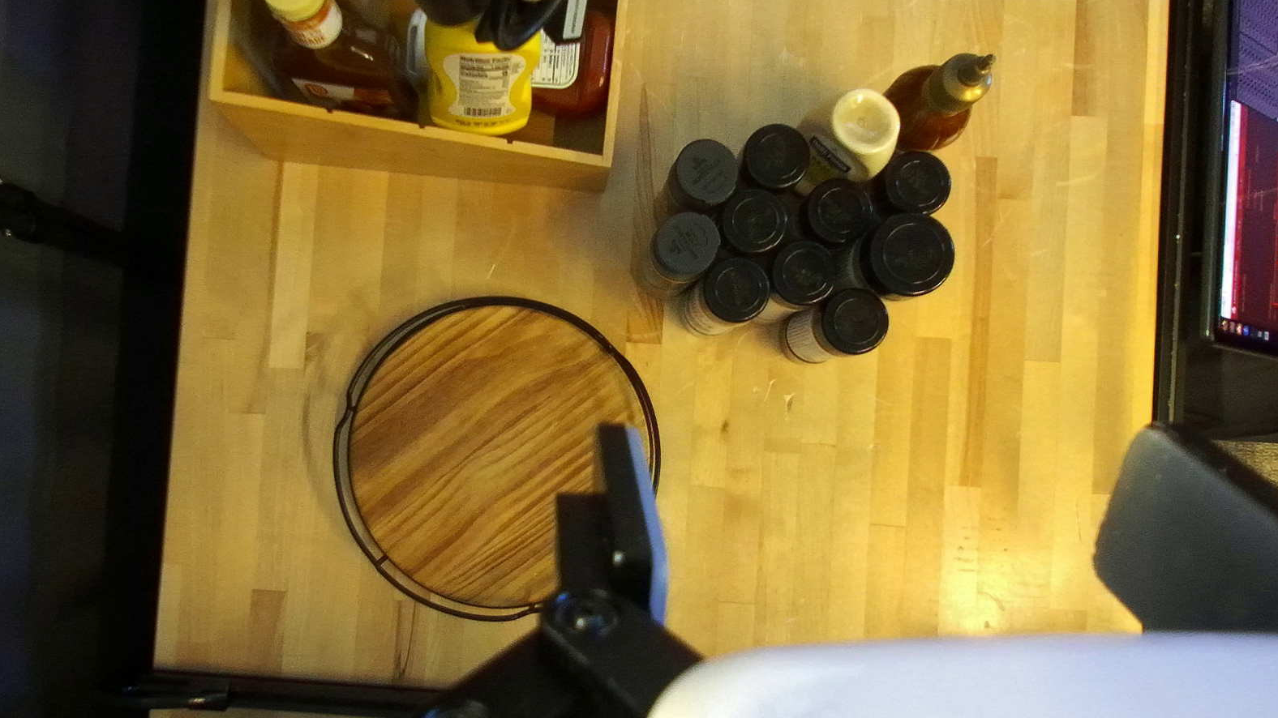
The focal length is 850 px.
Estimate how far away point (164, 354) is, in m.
0.91
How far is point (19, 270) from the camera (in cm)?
71.6
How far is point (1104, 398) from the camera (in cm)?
66.6
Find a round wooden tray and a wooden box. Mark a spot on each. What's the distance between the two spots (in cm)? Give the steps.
Round wooden tray: pixel (484, 391), depth: about 64.8 cm
Wooden box: pixel (555, 154), depth: about 60.3 cm
Gap across the image: about 17.5 cm
Depth gap = 64.8 - 60.3 = 4.5 cm
Distance = sqrt(gap across the image^2 + depth gap^2) = sqrt(17.5^2 + 4.5^2) = 18.1 cm
